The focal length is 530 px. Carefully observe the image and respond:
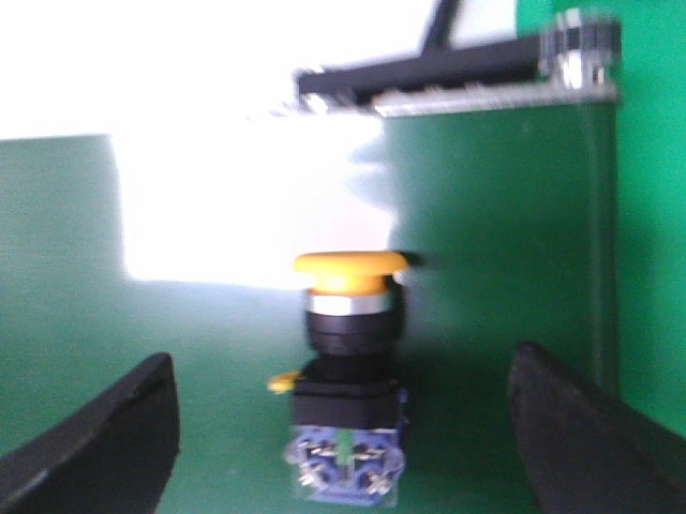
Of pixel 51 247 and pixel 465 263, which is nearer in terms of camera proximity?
pixel 465 263

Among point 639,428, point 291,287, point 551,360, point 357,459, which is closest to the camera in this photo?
point 639,428

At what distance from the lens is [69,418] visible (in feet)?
0.278

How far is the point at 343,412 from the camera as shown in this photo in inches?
6.78

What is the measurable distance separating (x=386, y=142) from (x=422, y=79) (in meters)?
0.033

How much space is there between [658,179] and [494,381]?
0.130 m

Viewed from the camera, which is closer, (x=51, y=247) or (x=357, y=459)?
(x=357, y=459)

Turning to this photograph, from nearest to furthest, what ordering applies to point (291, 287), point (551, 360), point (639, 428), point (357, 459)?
point (639, 428) < point (551, 360) < point (357, 459) < point (291, 287)

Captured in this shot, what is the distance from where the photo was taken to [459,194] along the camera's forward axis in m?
0.189

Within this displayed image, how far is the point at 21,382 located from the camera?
8.64 inches

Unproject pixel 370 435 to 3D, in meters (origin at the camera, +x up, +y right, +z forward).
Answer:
(-0.064, 0.010, 0.177)

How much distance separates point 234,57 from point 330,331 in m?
0.169

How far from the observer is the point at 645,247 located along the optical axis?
0.786ft

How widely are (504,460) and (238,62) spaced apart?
222 millimetres

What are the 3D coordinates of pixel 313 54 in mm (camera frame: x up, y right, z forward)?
(97, -13, 270)

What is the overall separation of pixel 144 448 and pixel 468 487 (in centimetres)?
13.2

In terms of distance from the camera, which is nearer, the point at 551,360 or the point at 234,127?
the point at 551,360

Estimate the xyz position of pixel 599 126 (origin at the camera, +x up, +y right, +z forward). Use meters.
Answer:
(0.040, 0.089, 0.181)

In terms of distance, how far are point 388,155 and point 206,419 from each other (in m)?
0.123

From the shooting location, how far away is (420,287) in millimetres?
191

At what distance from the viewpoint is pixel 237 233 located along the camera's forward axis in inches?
8.03

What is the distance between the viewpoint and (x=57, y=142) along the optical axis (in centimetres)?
21.6

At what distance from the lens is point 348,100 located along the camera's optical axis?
0.220 m
